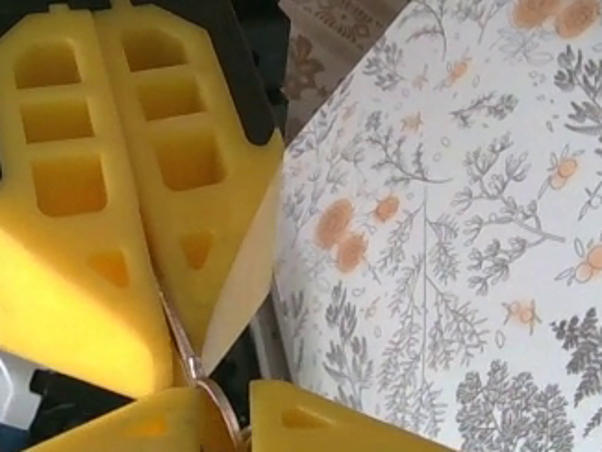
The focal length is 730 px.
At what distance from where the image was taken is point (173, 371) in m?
0.099

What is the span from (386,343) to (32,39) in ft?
1.141

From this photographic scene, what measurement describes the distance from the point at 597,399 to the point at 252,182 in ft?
0.836

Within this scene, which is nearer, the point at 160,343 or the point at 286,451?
the point at 286,451

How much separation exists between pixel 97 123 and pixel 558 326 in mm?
287

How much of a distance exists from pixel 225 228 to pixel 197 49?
3.5cm

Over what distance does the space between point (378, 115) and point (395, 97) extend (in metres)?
0.019

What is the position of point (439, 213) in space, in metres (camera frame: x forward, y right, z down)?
(0.449, 0.082, -0.008)

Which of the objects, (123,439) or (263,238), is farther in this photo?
(263,238)

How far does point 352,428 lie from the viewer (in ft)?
0.264

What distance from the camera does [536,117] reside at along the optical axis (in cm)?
42.0

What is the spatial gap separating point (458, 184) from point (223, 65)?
344mm

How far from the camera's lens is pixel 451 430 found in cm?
37.1

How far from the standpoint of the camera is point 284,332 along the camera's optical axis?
52.4 centimetres

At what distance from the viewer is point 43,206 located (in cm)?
10.7

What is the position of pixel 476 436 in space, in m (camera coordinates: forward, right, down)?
(0.357, 0.080, 0.096)

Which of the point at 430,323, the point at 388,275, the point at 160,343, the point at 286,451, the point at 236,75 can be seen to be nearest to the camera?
the point at 286,451

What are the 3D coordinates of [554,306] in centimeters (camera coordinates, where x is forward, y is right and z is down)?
(35.5, 11.6, 3.6)

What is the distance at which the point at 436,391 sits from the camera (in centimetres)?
39.0

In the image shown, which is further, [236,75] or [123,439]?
[236,75]

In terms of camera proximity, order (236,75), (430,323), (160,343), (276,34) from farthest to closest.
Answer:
(430,323)
(276,34)
(236,75)
(160,343)

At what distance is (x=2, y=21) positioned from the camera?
0.116m

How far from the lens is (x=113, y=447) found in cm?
7.5
